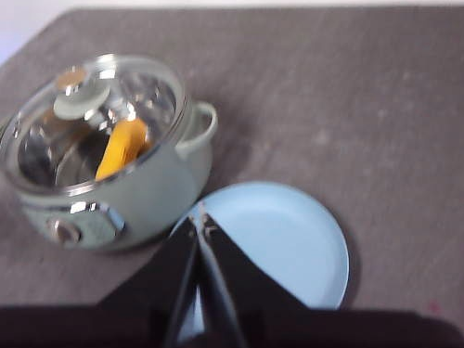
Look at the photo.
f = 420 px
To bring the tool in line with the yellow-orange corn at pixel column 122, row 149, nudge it left.
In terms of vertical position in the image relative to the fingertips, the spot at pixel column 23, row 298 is further down.
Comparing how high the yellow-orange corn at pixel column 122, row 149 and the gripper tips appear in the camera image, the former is higher.
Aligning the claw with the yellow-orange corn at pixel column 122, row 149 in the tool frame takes 96 mm to the left and 124 mm down.
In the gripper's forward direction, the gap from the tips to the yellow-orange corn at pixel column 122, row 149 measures 376 mm.
